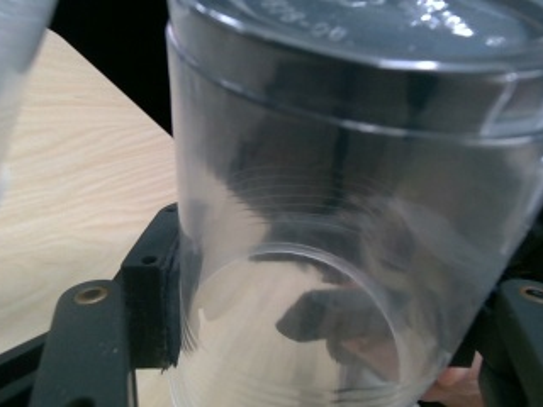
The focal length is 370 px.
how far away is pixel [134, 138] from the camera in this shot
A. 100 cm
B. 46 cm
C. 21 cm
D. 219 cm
B
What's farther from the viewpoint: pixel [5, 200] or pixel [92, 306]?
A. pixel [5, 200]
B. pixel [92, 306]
A
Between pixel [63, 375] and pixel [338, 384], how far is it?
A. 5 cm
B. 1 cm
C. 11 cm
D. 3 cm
A
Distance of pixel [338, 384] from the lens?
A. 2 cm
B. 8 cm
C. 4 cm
B
